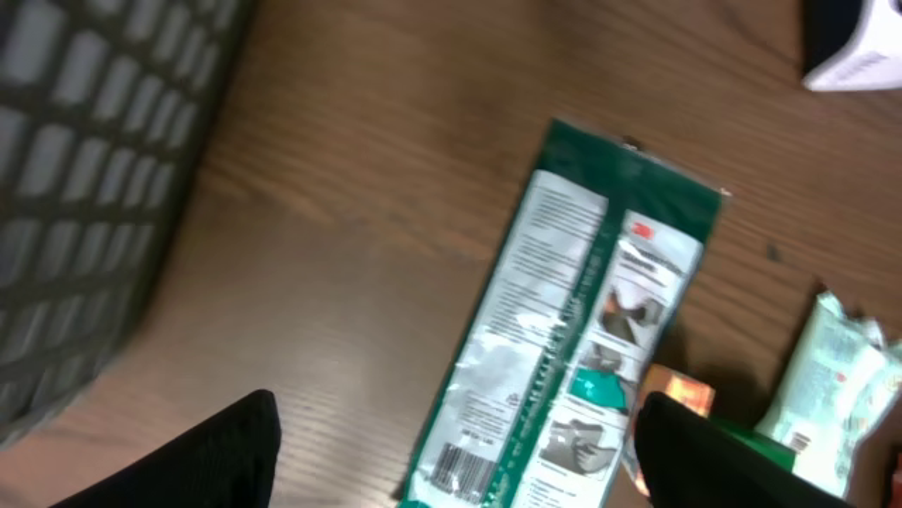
Is the gap between the fingertips and the grey basket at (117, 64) smaller than 100 mm? Answer yes or no.
Answer: No.
